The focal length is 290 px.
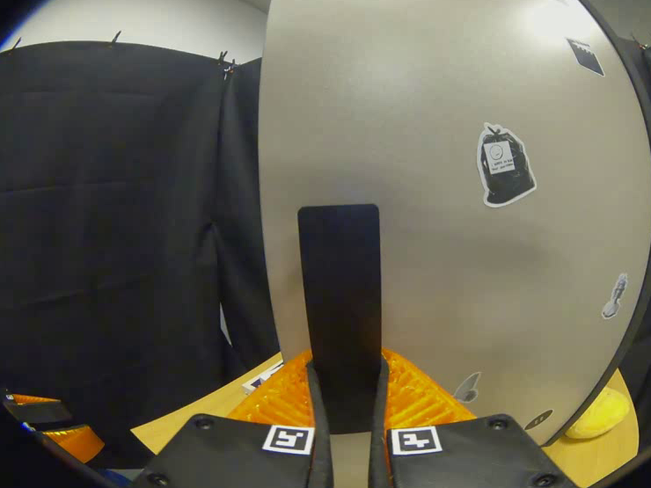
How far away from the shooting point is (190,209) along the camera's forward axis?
105.6cm

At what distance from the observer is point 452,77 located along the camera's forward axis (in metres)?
0.115

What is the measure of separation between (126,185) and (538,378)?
1192mm

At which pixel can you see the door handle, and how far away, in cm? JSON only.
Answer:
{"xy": [340, 305], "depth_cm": 11.4}

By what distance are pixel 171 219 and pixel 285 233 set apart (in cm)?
104.4

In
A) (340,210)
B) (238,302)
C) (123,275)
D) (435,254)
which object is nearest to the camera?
(340,210)

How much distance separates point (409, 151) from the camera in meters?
0.126

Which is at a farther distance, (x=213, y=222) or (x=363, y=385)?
(x=213, y=222)

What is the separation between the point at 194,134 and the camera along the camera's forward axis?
1.010m

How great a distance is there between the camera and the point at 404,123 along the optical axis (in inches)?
4.89

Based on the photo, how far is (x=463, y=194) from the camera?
0.126m

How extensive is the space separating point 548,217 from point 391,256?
93mm

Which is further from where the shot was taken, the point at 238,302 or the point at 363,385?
the point at 238,302

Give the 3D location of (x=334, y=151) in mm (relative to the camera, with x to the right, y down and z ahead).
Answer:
(4, -51, 130)

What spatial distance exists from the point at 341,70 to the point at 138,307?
1.116 metres

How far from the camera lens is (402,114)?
0.405ft

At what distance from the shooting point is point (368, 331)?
0.379ft

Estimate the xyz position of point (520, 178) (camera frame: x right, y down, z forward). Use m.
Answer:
(0.101, -0.039, 0.118)
